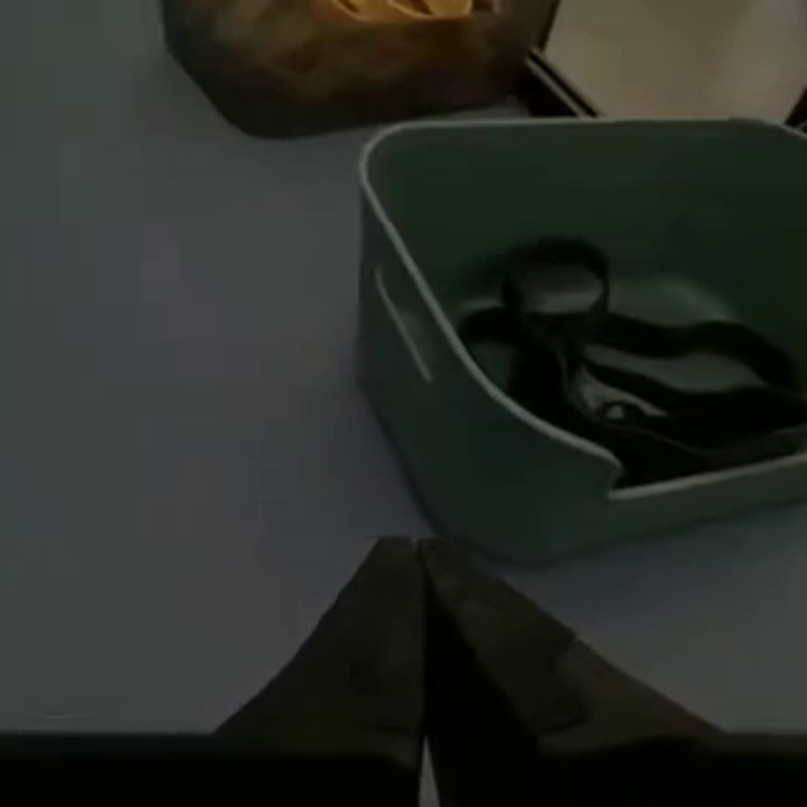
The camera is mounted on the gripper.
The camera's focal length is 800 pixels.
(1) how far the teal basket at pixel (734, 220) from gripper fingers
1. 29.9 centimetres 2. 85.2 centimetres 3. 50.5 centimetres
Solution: 1
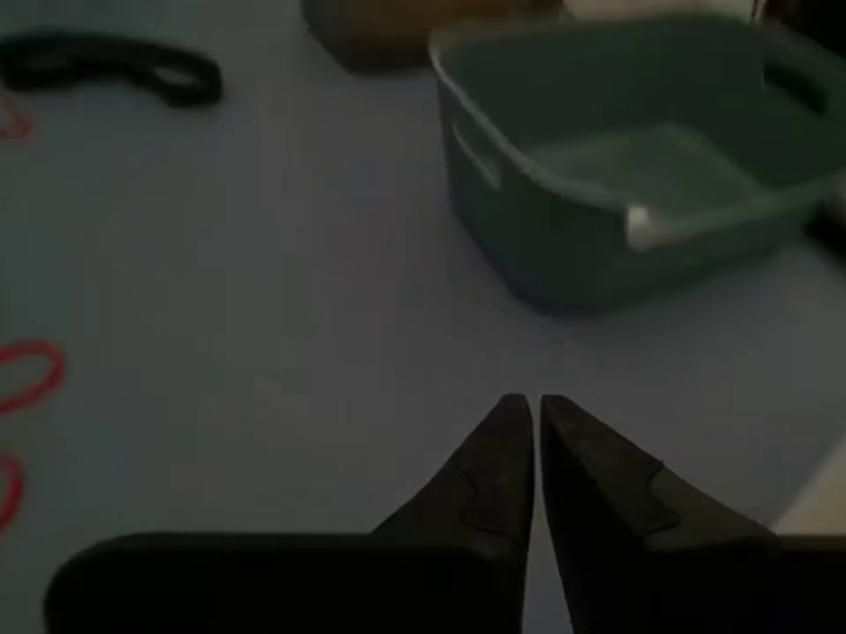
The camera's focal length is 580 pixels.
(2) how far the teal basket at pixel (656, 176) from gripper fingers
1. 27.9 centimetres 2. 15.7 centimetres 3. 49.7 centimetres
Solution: 1
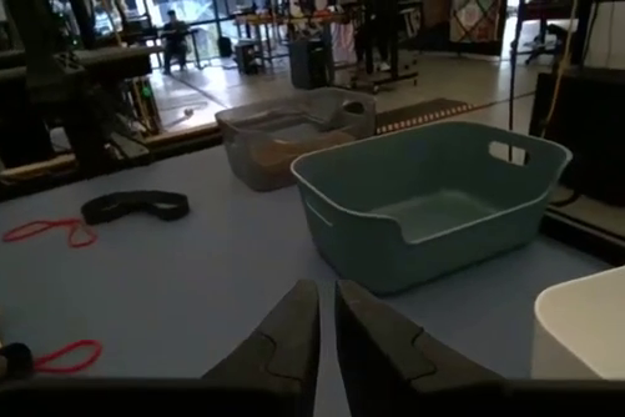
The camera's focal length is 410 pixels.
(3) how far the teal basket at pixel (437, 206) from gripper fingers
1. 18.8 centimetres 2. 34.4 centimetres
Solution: 2
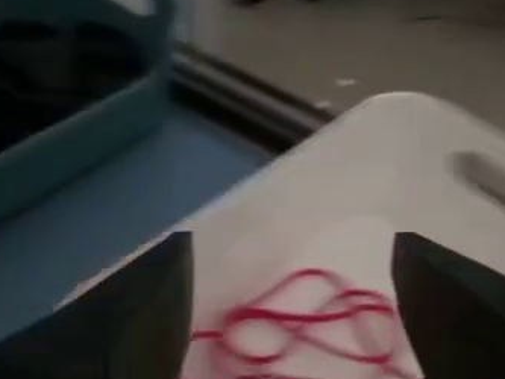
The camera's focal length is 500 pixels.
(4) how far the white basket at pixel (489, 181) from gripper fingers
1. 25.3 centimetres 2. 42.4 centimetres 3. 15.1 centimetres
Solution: 3
